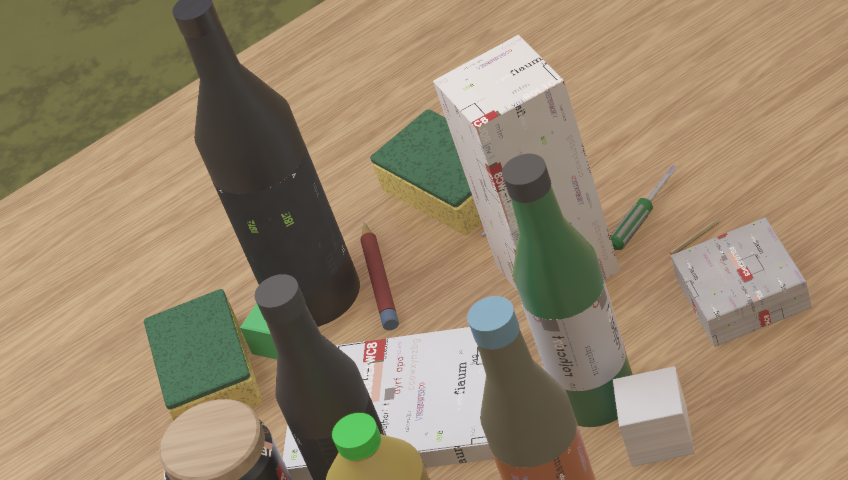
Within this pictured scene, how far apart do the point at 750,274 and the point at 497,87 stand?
234 millimetres

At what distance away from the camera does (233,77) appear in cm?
168.2

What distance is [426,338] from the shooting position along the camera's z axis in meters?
1.754

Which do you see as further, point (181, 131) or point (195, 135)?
point (181, 131)

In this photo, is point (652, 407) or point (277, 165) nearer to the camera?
point (652, 407)

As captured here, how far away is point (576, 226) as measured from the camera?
1730 mm

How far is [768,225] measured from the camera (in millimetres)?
1727

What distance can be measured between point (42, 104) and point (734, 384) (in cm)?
172.1

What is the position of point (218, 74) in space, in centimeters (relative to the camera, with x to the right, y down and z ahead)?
(-14.9, -12.0, 167.4)

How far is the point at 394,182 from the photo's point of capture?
6.191ft

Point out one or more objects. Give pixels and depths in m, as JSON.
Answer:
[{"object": "box", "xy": [741, 282], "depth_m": 1.693}]

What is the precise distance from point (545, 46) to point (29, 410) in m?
0.542

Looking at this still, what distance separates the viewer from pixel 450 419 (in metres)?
1.688

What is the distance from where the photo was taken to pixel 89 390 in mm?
1840

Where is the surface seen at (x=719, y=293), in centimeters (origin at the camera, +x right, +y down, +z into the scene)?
(21.7, 3.9, 169.0)

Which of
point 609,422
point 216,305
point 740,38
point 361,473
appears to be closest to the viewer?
point 361,473

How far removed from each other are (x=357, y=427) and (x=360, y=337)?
0.289 m

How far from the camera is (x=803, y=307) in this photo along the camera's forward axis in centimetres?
169.3
